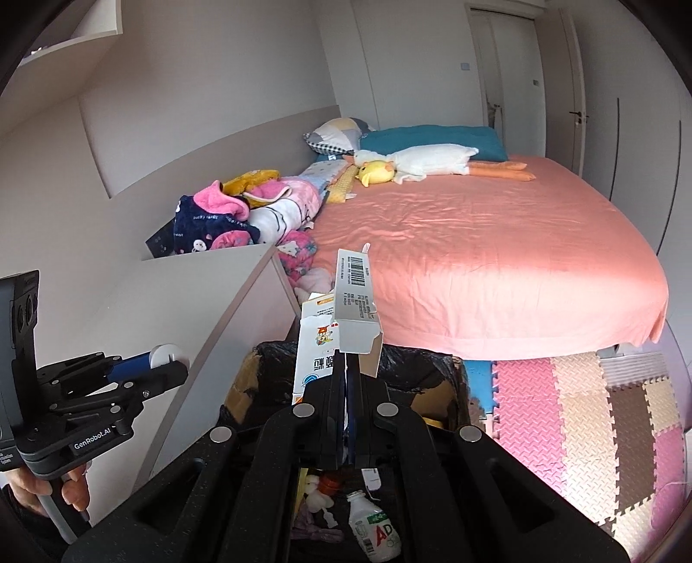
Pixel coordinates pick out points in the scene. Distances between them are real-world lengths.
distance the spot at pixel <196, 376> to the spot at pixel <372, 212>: 1.002 m
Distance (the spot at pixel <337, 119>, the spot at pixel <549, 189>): 1.588 m
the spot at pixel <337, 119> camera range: 1.769 m
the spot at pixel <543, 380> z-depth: 0.809 m
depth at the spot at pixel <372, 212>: 1.127 m
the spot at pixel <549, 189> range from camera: 1.030 m
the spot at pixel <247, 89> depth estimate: 0.995 m
